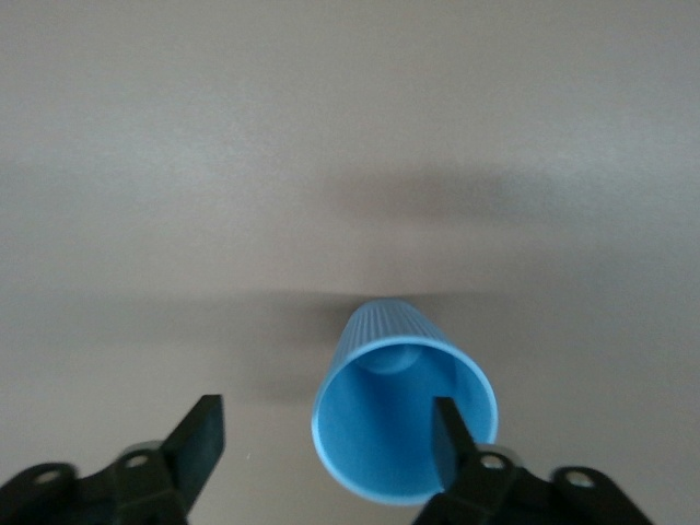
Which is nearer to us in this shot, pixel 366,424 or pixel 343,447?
Pixel 343,447.
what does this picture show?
a blue cup with a ribbed outside sits on a plain greyish surface, with the gripper's two black fingers reaching in from the bottom edge.
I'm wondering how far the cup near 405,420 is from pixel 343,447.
5.2 cm.
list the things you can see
a blue cup, black gripper fingers, a greyish surface
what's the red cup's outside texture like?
it's ribbed, but the cup is blue, not red
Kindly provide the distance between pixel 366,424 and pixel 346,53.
21.0 cm.
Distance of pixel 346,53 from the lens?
24.5 cm.
